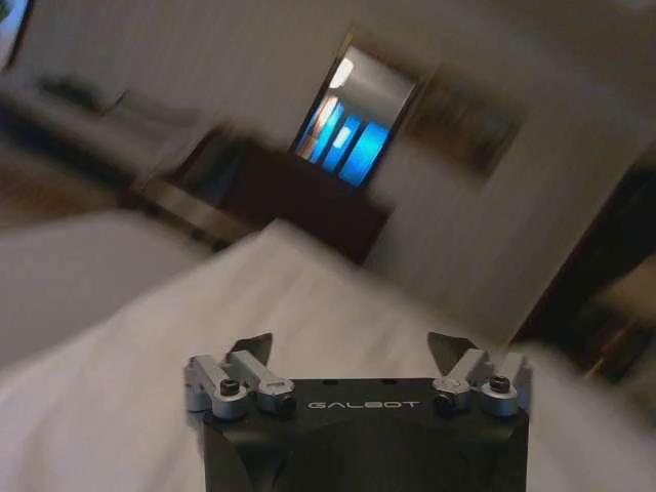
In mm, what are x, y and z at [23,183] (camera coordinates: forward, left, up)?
(2237, 1711, 372)

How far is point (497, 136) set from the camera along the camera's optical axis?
3.192m

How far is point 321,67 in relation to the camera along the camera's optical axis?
123.83 inches

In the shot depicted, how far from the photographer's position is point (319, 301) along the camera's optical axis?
3.360ft

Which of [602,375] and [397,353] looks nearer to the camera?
[397,353]

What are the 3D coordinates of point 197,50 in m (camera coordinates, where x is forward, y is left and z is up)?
(3.156, 1.039, 1.572)

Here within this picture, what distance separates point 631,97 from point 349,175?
7.352ft

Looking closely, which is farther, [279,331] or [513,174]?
[513,174]

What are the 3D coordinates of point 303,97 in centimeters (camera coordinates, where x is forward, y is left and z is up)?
(319.4, 20.3, 121.1)

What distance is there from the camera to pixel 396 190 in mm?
3306

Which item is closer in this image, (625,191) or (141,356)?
(141,356)

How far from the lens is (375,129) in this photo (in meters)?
3.196

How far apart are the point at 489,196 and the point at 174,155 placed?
2.420 metres

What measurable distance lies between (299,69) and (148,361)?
10.064ft

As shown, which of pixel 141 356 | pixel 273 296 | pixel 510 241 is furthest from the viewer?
pixel 510 241

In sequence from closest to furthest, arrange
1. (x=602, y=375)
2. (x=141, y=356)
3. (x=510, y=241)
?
(x=141, y=356) < (x=602, y=375) < (x=510, y=241)

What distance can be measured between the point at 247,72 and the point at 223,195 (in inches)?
41.21

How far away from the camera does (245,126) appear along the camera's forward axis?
9.210 ft

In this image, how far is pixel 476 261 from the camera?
339.2 centimetres

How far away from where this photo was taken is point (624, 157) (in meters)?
3.186

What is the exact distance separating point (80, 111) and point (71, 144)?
37.0 centimetres

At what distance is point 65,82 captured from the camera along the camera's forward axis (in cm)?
297.2

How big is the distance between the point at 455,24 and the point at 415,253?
70.70 inches
